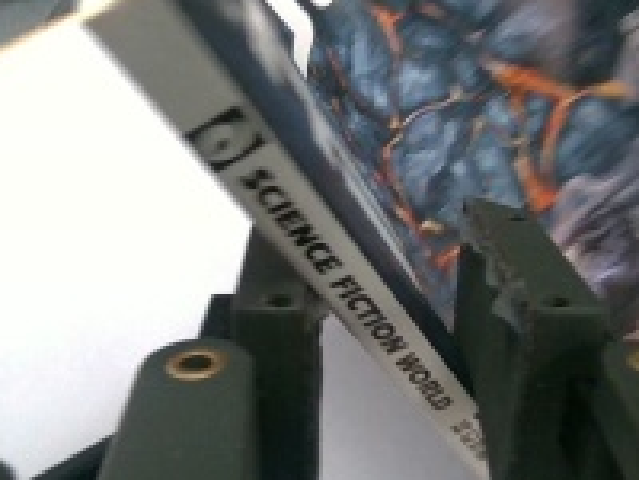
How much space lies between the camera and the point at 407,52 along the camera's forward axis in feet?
0.55

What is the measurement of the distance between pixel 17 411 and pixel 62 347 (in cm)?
3.2

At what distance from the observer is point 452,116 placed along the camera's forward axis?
6.84 inches

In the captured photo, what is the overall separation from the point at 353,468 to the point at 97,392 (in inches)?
4.19

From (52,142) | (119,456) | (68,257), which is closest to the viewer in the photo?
(119,456)

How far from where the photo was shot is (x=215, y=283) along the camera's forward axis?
1.036ft

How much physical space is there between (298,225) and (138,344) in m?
0.23

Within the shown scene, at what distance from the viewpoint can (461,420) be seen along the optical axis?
0.11 m

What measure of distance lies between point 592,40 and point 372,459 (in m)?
0.17

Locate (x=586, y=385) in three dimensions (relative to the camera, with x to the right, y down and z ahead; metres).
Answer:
(0.031, 0.017, 0.078)

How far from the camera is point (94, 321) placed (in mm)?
301

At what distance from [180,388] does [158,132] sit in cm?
33.4

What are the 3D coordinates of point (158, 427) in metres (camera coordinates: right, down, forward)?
(-0.015, 0.017, 0.064)

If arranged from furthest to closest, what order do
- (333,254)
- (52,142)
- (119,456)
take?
(52,142), (333,254), (119,456)

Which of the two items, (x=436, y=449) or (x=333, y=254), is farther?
(x=436, y=449)

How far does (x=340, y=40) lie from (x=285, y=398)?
10.4cm

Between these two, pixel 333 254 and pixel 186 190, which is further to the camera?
pixel 186 190

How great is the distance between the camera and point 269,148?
0.242 feet

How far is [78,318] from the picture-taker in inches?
11.87

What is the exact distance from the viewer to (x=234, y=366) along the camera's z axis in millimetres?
73

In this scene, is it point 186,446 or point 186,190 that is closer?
point 186,446

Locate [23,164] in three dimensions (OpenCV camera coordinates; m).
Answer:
(-0.153, -0.039, 0.368)

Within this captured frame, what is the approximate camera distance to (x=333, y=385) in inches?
10.89
